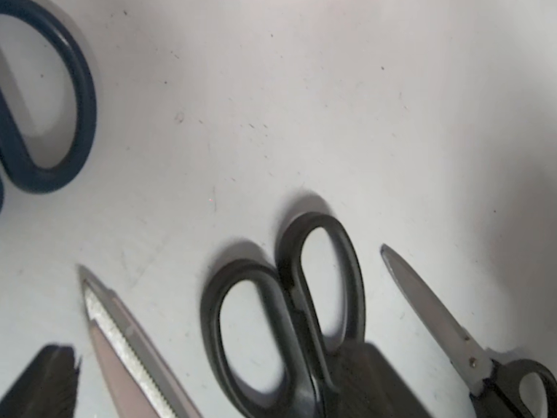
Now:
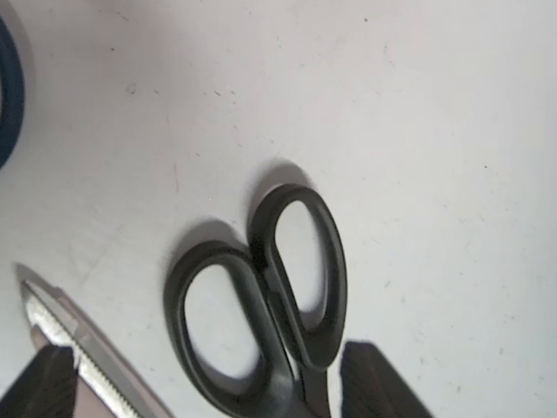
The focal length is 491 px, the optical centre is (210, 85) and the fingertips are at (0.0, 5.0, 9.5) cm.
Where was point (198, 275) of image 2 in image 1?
[232, 289]
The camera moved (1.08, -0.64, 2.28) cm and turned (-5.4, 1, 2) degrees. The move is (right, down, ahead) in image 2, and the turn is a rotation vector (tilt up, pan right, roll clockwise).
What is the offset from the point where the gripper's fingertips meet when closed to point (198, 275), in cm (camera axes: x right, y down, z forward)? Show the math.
In image 1: (232, 289)
Lens distortion: small
Without the rotation = (232, 289) rotated by (5.4, -1, -2) degrees = (229, 236)
Parallax in y = 236 - 275 = -39 px
Pixels from centre = 236 - 85 = 151 px
Depth = (focal length × move down - pixels from centre × move ahead) / parallax = (491 × (-0.64) - 151 × 2.28) / (-39) = (-314.24 - 344.28) / (-39) = -658.52 / (-39) = 16.9 cm
Right of the camera ≈ -0.4 cm
Down from the camera ≈ 6.1 cm
From the fingertips = (right, down, depth) - fingertips = (-0.4, 6.1, 16.9) - (0.0, 5.0, 9.5) = (-0.4, 1.1, 7.4) cm
Between the fingers? no
